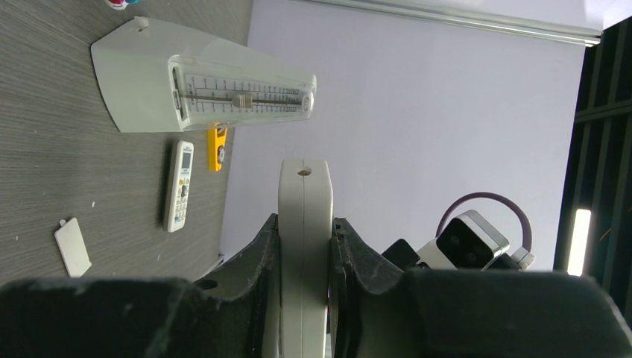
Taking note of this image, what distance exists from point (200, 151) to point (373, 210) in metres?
0.484

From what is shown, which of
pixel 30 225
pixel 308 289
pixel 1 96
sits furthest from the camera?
pixel 30 225

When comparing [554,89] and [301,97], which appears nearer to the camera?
[301,97]

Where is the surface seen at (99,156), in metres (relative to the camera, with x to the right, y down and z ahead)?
(-0.211, -0.022, 0.310)

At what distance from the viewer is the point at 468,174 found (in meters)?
0.871

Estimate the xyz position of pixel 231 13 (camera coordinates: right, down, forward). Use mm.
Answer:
(-175, -343, 661)

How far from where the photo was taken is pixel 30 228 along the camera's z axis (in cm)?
24.2

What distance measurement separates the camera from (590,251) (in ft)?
6.552

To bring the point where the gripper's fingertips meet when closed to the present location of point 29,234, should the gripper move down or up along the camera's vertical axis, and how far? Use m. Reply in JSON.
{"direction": "down", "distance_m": 0.023}

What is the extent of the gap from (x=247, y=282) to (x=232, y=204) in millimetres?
813

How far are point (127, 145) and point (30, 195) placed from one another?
0.126 m

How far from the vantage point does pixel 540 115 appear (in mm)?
871

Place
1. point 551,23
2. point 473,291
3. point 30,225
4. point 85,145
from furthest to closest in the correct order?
point 551,23 > point 85,145 > point 30,225 > point 473,291

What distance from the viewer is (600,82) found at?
207.1cm

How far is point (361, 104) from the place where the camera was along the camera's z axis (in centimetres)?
86.6

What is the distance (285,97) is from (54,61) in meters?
0.189

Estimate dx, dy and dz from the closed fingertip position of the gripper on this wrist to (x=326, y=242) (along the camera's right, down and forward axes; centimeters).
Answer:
(0.7, 0.6, -2.5)

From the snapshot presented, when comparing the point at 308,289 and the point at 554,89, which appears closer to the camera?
the point at 308,289

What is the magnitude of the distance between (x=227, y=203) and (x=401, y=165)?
47.8cm

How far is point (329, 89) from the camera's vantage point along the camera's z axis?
2.834ft

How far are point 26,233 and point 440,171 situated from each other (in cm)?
84.3

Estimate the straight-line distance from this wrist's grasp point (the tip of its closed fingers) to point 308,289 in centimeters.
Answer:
3.3

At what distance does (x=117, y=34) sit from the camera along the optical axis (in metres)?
0.297

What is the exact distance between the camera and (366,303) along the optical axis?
0.199 ft

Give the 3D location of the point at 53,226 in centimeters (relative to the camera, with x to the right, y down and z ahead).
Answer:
(-21.8, 3.9, 26.3)

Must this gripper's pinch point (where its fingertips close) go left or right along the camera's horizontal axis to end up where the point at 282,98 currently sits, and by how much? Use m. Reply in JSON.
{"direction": "left", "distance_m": 0.031}

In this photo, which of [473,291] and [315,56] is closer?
[473,291]
